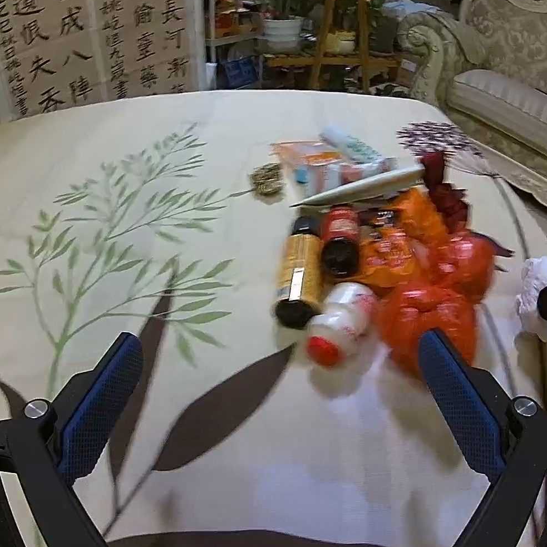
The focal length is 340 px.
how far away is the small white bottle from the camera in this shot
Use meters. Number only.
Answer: 0.152
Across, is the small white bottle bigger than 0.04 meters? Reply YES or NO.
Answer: NO
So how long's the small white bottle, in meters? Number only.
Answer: 0.044
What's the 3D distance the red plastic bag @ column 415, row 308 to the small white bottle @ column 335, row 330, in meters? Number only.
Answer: 0.038
